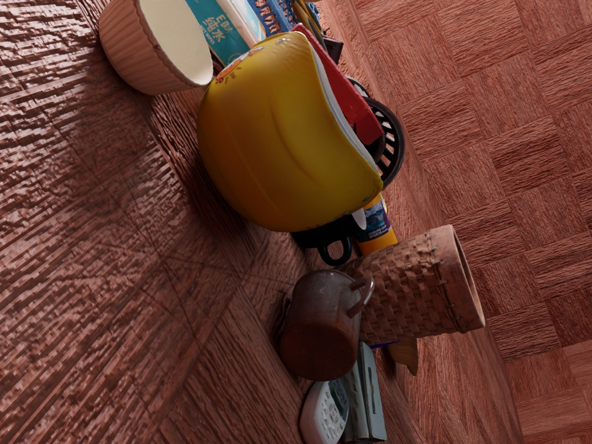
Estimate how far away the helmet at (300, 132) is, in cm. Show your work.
Opposite edges: (235, 60), (322, 226)
Actual span ≈ 20.6 cm
Span in pixels = √((322 − 235)² + (226 − 60)²) = 187 px
Focal length ≈ 570 px
Depth = focal length × actual span ÷ span in pixels = 570 × 20.6 ÷ 187 = 62.8 cm
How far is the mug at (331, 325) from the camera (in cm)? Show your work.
Opposite edges: (336, 270), (309, 380)
Actual span ≈ 13.3 cm
Span in pixels = √((336 − 309)² + (380 − 270)²) = 113 px
Depth = focal length × actual span ÷ span in pixels = 570 × 13.3 ÷ 113 = 67.1 cm
